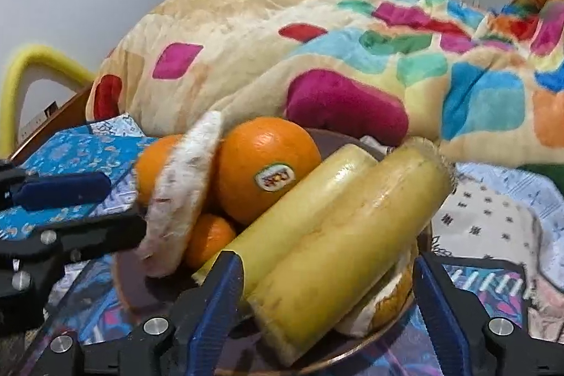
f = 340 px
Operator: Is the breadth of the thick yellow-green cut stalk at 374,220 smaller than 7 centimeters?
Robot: yes
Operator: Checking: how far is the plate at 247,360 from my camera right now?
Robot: 13.6 centimeters
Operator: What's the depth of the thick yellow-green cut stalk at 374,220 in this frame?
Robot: 13.7 centimeters
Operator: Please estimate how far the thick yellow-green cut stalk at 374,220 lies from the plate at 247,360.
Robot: 8.5 centimeters
